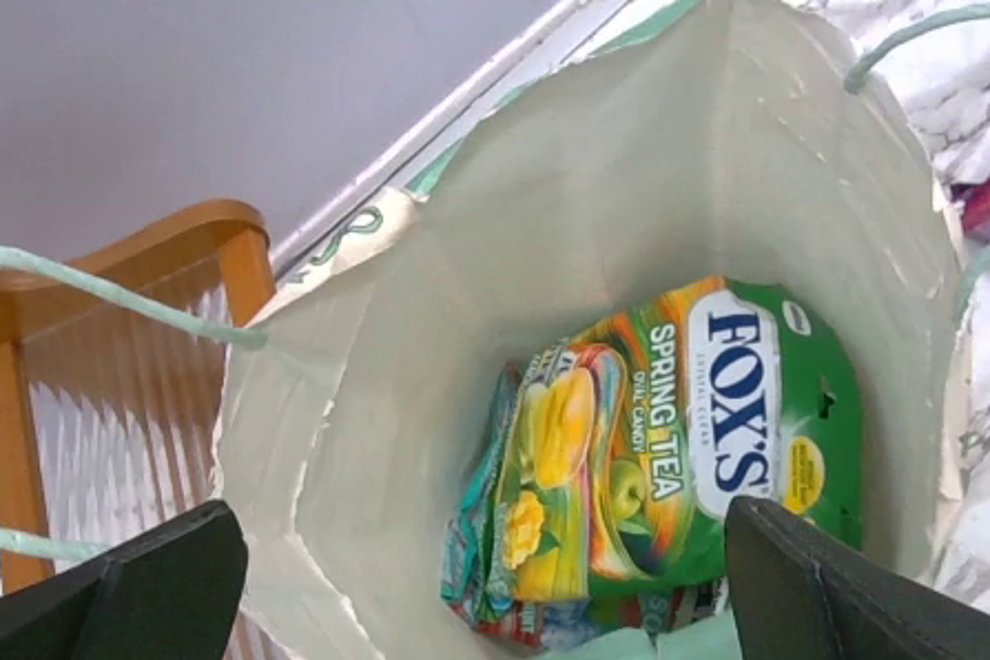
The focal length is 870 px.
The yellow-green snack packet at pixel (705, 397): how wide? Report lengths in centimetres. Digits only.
15
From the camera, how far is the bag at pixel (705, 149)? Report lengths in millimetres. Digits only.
317
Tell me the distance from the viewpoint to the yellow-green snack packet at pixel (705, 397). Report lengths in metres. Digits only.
0.32
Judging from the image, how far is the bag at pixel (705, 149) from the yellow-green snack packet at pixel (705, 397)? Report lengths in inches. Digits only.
4
